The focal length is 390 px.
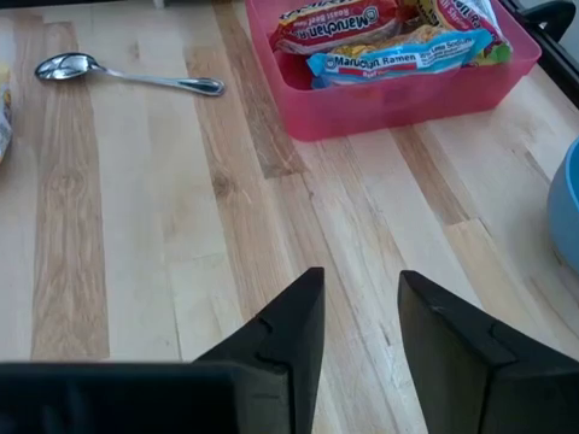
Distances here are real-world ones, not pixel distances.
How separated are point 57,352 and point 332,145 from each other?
0.265 m

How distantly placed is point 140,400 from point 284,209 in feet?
0.966

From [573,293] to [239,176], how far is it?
11.51 inches

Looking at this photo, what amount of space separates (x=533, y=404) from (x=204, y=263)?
0.274m

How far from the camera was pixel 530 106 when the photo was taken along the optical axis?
1.331 ft

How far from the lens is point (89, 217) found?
321 mm

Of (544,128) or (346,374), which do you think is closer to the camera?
(346,374)

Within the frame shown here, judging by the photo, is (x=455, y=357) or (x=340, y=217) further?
(x=340, y=217)

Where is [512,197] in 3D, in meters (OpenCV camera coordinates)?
(0.205, -0.018, 0.342)

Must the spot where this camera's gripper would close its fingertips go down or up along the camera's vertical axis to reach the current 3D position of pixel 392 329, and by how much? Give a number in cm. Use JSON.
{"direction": "down", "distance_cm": 6.3}

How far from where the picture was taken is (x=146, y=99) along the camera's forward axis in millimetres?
391

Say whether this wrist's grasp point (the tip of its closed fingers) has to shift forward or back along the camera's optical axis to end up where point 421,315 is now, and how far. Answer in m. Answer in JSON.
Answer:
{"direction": "back", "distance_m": 0.026}

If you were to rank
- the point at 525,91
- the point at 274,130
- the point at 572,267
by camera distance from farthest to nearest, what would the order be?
the point at 525,91 → the point at 274,130 → the point at 572,267

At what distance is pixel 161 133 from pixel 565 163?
336mm

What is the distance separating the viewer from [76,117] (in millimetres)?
376

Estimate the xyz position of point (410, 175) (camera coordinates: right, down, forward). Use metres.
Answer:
(0.112, -0.038, 0.352)

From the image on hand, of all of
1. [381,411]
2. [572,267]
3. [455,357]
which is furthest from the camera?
[572,267]

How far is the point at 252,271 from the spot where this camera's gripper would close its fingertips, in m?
0.199

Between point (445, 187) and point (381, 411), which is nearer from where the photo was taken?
point (381, 411)

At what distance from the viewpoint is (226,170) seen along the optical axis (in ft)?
1.145

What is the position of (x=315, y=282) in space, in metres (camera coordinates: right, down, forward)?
(0.006, 0.015, 0.093)

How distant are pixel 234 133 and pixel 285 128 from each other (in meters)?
0.048

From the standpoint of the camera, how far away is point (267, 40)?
345mm

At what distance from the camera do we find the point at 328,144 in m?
0.369

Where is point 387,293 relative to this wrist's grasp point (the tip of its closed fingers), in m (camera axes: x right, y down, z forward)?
(0.054, 0.039, 0.185)

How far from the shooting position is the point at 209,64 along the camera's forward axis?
0.421 m

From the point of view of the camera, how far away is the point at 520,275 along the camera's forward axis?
30.1 centimetres
